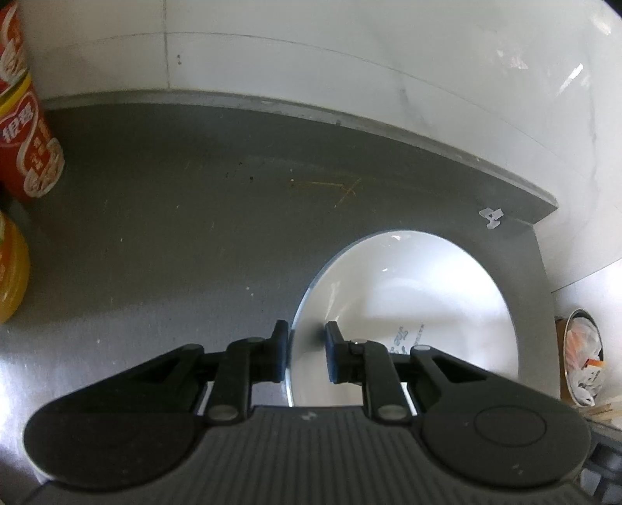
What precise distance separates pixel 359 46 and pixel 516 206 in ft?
0.77

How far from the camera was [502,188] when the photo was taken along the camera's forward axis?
0.23m

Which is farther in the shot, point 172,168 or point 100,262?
point 172,168

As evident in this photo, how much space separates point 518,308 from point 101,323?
1.123 ft

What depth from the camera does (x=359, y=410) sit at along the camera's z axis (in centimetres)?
6.0

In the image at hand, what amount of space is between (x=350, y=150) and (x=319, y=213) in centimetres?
5.5

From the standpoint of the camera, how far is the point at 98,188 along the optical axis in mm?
172

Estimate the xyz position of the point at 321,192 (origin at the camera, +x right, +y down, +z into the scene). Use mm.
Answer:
(11, -50, 210)

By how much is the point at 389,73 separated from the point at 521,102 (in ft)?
0.36

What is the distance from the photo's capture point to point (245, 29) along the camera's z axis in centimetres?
12.7

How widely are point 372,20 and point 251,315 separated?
0.19 m

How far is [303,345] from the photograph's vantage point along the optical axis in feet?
0.45

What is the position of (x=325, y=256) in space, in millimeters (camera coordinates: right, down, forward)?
(13, -2, 191)

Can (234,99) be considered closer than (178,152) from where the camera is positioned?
Yes

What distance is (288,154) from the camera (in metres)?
0.21

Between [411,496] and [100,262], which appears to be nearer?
[411,496]

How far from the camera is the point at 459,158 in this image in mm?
205

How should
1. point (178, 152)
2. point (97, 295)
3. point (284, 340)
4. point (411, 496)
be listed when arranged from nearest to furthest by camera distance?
point (411, 496), point (284, 340), point (97, 295), point (178, 152)

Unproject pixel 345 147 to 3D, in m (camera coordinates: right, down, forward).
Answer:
(0.029, -0.083, 0.201)

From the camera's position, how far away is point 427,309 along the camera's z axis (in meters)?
0.18

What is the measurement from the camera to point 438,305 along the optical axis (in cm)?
18.5

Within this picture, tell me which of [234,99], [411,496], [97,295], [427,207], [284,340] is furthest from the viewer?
[427,207]

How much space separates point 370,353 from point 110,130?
0.24m
